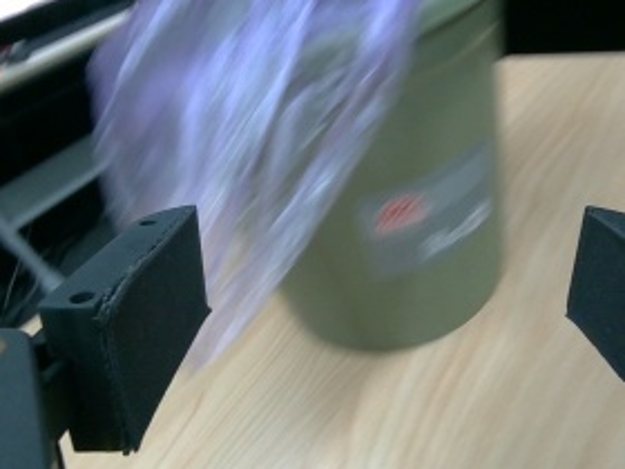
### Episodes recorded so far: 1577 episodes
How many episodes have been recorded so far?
1577 episodes

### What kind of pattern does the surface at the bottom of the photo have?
It has a light wood-grain pattern.

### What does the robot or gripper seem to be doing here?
Possibly handling a plastic bag

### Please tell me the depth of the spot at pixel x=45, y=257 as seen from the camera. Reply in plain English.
The distance from the camera to the spot at pixel x=45, y=257 is 205 centimeters.

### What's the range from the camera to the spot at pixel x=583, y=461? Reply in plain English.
Relative to the camera, the spot at pixel x=583, y=461 sits at a depth of 22 centimeters.

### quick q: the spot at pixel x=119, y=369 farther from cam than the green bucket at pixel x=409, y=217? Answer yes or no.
No.

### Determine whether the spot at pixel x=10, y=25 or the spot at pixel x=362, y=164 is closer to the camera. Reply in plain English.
Of the two, the spot at pixel x=10, y=25 and the spot at pixel x=362, y=164, the one nearest the camera is the spot at pixel x=362, y=164.

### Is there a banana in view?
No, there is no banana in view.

